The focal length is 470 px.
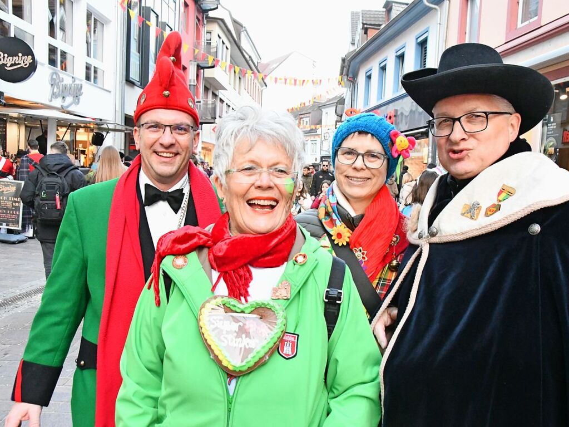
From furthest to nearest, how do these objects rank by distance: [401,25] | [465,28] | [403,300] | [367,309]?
[401,25] → [465,28] → [367,309] → [403,300]

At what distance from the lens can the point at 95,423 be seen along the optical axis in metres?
1.84

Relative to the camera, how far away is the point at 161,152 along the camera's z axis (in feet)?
6.84

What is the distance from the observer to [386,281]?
2.24m

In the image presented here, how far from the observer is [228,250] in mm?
1526

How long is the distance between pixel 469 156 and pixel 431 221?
284mm

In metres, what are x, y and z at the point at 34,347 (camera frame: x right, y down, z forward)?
(-1.01, 0.54, 1.90)

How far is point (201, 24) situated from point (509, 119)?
27.9 meters

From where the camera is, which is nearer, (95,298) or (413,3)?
(95,298)

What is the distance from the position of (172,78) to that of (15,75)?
7596 millimetres

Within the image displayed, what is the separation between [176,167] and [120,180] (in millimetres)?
246

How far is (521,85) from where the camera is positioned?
1.69 m

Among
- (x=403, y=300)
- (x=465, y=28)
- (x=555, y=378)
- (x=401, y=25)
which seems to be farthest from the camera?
(x=401, y=25)

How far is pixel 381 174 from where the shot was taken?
8.05 feet

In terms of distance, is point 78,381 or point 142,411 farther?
point 78,381

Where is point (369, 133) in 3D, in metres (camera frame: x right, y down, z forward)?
(0.44, -0.41, 2.43)

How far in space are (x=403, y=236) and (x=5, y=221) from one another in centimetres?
893

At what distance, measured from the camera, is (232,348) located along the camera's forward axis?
141 cm

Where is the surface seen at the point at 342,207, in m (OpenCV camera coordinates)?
(0.30, -0.03, 2.45)

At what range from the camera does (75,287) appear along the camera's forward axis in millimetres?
1930

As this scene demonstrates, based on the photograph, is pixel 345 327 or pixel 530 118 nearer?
pixel 345 327

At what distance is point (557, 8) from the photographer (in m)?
7.57

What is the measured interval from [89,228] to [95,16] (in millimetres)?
15250
